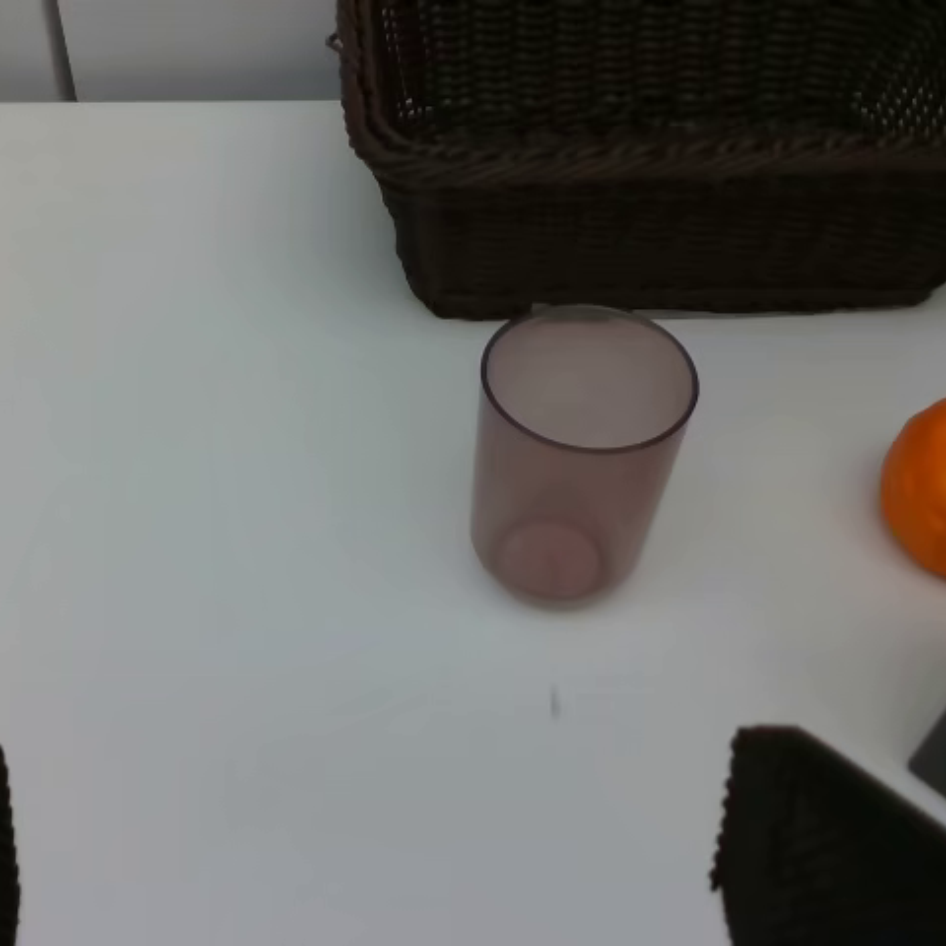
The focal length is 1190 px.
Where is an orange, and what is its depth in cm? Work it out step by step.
Pixel: (919, 472)
Endpoints: (918, 414), (918, 562)
Span in pixels = 562 - 414 = 148 px
Actual span: about 5.4 cm
Depth = focal length * actual span / span in pixels = 1190 * 5.4 / 148 = 43.4 cm
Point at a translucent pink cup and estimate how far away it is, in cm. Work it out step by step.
Pixel: (590, 389)
Endpoints: (576, 601), (594, 308)
Span in pixels = sqrt((594 - 576)^2 + (601 - 308)^2) = 294 px
Actual span: about 10.3 cm
Depth = focal length * actual span / span in pixels = 1190 * 10.3 / 294 = 41.7 cm
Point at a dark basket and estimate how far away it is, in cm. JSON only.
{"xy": [712, 156], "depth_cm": 45.4}
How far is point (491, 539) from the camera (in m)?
0.425
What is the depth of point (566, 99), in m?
0.616
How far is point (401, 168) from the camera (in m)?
0.459
